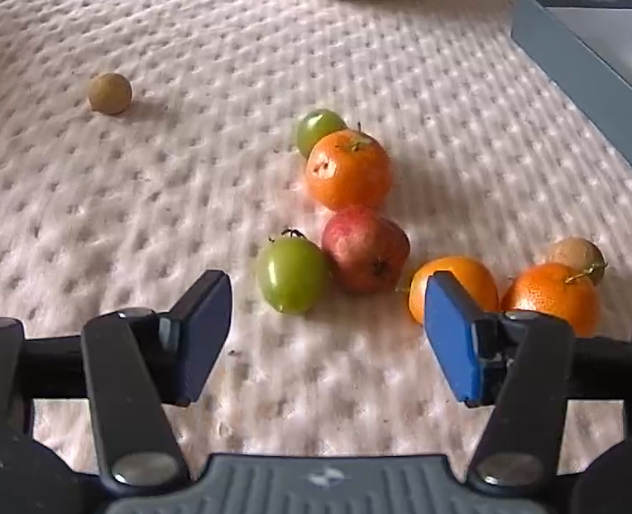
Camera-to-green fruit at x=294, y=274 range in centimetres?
23.0 cm
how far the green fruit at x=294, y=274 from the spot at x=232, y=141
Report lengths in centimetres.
11.5 cm
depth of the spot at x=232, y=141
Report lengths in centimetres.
31.8 cm
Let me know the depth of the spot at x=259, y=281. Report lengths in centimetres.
23.9 cm
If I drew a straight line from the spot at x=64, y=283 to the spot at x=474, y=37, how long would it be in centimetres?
33.8 cm
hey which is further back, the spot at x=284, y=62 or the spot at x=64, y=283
the spot at x=284, y=62
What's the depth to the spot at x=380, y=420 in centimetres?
21.4 cm
